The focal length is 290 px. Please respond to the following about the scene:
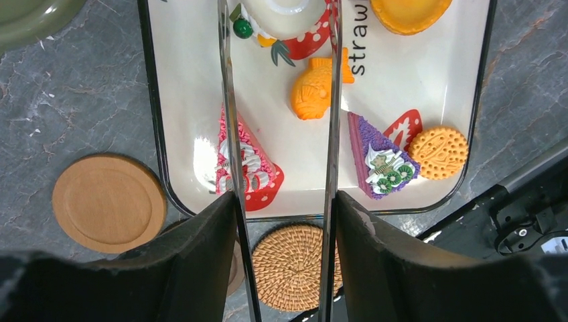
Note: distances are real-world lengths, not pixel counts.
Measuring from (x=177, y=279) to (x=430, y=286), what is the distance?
2.02 inches

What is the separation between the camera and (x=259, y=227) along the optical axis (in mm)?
271

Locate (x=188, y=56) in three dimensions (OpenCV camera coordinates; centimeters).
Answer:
(-7.6, -8.1, 22.0)

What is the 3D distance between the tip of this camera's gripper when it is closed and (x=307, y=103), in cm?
9.9

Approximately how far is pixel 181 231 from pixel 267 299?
0.743ft

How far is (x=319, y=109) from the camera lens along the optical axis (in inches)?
8.96

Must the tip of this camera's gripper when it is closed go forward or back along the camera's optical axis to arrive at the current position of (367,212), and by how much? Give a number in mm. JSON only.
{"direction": "back", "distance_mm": 39}

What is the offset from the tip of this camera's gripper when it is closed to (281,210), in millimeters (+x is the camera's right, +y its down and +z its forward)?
(-4, 25, 107)

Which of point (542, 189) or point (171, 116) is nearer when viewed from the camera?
point (171, 116)

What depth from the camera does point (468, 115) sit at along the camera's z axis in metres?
0.25

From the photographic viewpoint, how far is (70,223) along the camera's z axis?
0.797 feet

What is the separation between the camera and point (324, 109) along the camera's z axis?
0.753ft

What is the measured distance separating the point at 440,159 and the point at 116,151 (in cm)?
27.4

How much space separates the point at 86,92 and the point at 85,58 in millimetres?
25

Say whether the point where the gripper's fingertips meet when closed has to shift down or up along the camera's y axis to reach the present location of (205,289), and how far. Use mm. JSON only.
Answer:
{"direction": "down", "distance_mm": 19}

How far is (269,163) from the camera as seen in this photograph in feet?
0.75

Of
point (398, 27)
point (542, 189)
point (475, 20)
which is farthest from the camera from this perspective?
point (542, 189)

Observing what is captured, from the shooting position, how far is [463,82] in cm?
24.5

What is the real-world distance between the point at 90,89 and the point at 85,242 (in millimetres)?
131

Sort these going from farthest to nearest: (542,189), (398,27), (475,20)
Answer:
(542,189), (475,20), (398,27)

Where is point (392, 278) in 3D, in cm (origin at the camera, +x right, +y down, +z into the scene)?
(2.2, 2.5, 6.2)

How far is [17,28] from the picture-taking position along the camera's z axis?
0.640 feet

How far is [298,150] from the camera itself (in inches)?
9.89

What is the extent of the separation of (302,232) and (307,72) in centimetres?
14.3

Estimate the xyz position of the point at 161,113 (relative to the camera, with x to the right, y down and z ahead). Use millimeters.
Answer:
(-97, -37, 219)

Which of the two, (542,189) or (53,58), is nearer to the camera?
(53,58)
